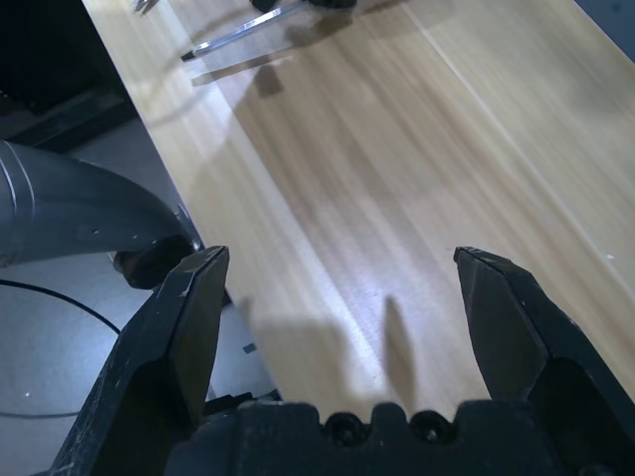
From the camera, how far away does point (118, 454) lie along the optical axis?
6.6 centimetres

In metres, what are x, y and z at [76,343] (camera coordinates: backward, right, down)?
(-0.850, -0.523, 0.228)

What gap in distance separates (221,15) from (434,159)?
17.8cm

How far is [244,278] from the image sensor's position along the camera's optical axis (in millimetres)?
224

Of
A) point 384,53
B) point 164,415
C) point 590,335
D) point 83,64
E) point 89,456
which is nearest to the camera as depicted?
point 89,456

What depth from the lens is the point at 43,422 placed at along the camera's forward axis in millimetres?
807

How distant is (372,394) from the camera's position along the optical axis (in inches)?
8.03

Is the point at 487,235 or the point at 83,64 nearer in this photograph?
the point at 487,235

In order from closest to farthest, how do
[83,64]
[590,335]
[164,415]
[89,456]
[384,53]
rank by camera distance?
[89,456] → [164,415] → [590,335] → [384,53] → [83,64]

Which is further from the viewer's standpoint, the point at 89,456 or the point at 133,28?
the point at 133,28

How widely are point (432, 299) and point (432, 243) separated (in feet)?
0.103

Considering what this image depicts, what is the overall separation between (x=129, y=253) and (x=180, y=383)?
0.413m

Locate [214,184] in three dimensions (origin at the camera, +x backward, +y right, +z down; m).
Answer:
(-0.239, -0.062, -0.032)

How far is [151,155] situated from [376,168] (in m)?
0.802

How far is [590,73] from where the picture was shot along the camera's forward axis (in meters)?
0.249

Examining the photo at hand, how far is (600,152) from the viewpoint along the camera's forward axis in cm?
23.4

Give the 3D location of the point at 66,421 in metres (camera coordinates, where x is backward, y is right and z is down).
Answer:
(-0.806, -0.517, 0.378)

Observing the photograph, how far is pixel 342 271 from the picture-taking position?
0.729ft

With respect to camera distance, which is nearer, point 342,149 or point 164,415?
point 164,415

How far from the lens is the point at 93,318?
863 millimetres

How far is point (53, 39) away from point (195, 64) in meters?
0.775

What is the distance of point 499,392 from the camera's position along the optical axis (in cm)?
9.7

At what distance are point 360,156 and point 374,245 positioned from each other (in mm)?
56
